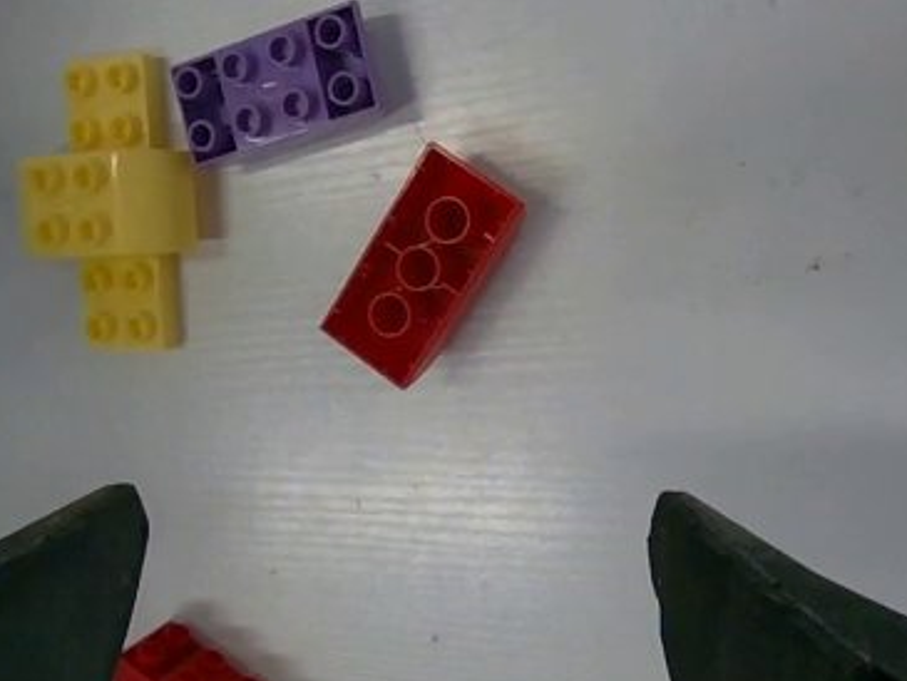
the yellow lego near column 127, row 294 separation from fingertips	8.0 inches
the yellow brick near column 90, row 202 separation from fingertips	7.7 inches
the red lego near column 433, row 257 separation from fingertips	5.4 inches
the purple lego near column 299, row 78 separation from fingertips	6.9 inches
